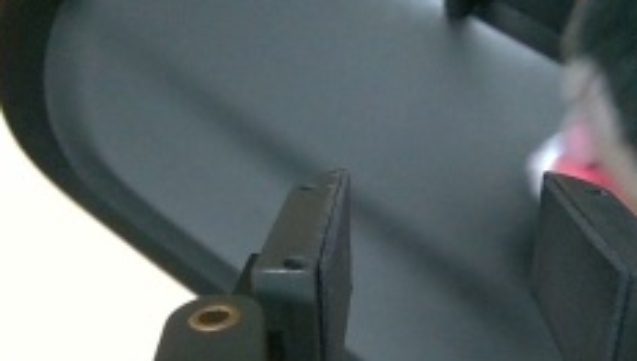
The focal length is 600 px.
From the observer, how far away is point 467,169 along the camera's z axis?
21.8 cm

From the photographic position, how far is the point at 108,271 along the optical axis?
244mm

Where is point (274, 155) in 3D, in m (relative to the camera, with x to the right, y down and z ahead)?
(-0.016, -0.009, 0.237)

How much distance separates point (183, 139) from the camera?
24.7 cm

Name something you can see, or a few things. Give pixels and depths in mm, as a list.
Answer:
- tray floor (230, 78): 249 mm

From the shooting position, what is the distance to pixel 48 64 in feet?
0.88

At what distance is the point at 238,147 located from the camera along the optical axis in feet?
0.79

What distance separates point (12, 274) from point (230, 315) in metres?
0.21

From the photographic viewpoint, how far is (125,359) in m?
0.23

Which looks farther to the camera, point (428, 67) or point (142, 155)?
point (142, 155)

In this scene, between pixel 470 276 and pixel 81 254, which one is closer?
pixel 470 276

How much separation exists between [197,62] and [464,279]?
0.453 feet

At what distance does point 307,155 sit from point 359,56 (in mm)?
44

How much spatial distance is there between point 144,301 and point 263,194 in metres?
0.06

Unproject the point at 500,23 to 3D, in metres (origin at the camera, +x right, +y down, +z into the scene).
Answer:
(0.070, -0.060, 0.225)

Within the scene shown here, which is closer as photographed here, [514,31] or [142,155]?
[514,31]

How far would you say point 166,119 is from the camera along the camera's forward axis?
0.25m

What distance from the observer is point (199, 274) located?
232mm
